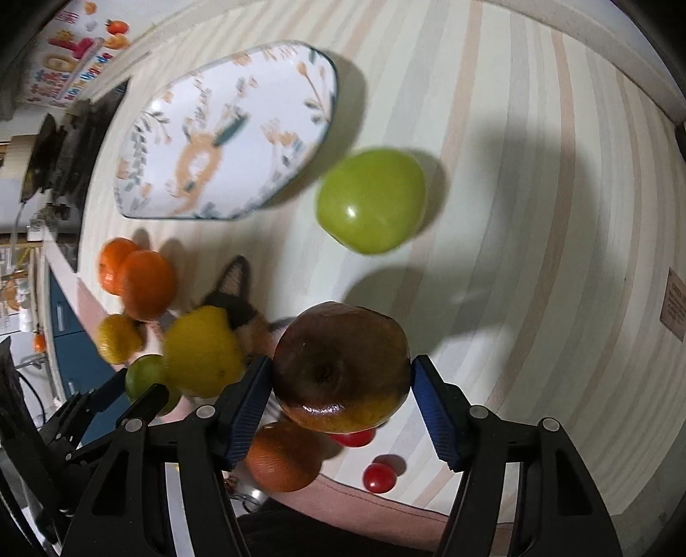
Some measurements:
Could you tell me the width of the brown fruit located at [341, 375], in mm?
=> 56 mm
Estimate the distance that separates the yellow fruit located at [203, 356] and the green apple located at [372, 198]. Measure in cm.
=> About 13.4 cm, straight-line.
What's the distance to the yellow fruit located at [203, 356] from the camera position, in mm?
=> Close to 147 mm.
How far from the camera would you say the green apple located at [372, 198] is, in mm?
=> Close to 104 mm.
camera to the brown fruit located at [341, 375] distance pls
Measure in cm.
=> Its depth is about 9.1 cm.
